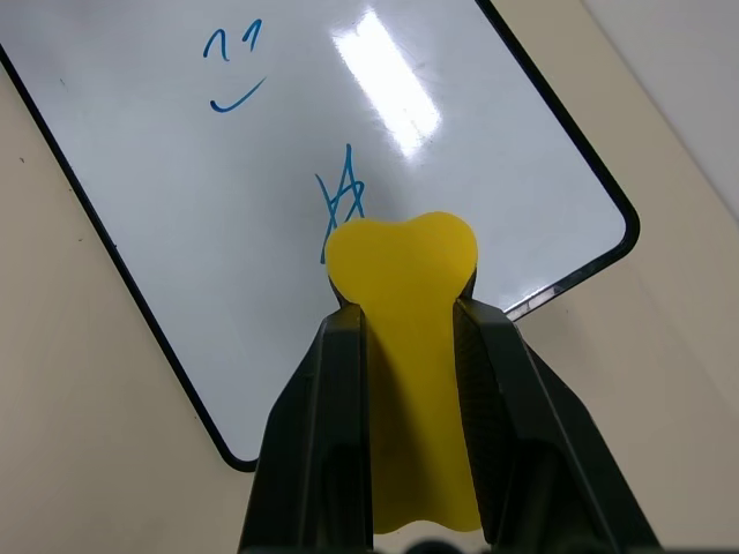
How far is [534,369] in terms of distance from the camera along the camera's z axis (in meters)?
0.070

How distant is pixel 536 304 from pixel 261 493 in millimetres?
147

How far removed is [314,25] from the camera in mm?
200

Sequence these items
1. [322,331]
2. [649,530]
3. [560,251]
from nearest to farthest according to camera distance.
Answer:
[649,530] < [322,331] < [560,251]

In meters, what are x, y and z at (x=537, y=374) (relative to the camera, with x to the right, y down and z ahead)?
(0.027, 0.015, 0.069)

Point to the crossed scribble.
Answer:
(338, 210)

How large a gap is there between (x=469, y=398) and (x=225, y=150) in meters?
0.167

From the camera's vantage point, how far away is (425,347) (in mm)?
91

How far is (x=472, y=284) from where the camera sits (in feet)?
0.330

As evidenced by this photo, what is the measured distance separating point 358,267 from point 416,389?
28 mm

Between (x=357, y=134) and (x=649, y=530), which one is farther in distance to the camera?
(x=357, y=134)

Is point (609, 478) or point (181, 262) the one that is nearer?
point (609, 478)

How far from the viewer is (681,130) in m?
0.211

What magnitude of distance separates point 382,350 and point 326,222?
11.2cm

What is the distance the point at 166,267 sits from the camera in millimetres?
207

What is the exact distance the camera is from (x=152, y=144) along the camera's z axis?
0.209m

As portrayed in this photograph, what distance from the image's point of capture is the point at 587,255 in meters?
0.179

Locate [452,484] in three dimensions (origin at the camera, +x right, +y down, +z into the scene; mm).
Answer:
(17, 40, 87)
